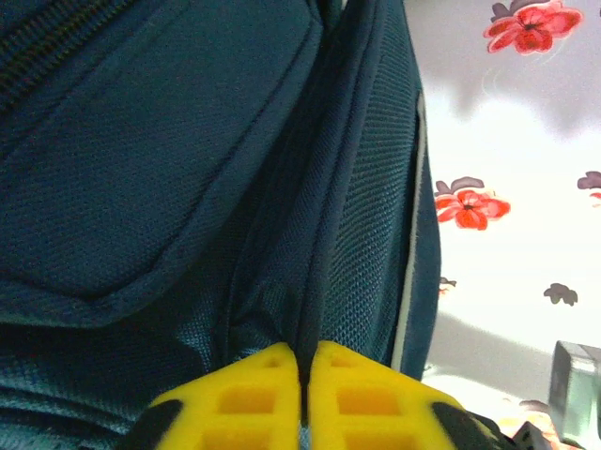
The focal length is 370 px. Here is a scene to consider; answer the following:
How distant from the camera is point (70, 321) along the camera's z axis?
2.93 inches

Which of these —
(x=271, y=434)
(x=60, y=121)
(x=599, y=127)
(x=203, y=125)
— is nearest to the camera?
(x=271, y=434)

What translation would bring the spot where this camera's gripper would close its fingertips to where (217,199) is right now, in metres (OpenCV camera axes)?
(-0.023, -0.037, 0.003)

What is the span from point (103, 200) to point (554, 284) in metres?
0.622

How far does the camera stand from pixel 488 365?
57.8 centimetres

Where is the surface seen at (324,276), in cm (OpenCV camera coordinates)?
(0.6, 1.2, 8.6)

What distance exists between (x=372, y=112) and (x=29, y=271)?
0.092 metres

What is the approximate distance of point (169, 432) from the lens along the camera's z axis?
55 mm

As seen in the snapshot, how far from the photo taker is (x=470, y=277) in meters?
0.584

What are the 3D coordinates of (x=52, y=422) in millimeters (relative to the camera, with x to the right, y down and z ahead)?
(-56, 45, 82)

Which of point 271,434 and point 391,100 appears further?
point 391,100

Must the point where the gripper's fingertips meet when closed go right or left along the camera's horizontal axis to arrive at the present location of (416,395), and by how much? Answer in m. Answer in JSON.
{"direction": "right", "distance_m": 0.020}

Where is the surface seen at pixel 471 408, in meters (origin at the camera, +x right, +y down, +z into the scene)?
(0.278, 0.298, 0.593)

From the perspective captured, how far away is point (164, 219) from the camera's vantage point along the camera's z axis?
0.293 ft

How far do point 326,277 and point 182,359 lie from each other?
0.048 metres

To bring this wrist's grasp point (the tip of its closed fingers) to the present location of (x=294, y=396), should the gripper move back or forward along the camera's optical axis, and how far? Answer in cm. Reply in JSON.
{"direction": "back", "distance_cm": 2.9}

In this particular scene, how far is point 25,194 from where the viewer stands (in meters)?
0.072

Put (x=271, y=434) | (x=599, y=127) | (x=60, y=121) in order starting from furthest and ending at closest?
1. (x=599, y=127)
2. (x=60, y=121)
3. (x=271, y=434)

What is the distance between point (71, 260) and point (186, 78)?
52 millimetres

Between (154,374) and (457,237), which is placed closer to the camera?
(154,374)

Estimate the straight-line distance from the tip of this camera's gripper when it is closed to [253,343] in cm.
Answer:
1.4

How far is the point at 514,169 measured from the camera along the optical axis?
1.805ft

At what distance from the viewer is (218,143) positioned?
10.0 centimetres

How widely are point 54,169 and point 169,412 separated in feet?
0.176

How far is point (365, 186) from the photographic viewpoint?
10.3 cm

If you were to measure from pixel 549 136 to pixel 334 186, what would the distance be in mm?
571

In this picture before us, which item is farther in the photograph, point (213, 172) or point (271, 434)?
point (213, 172)
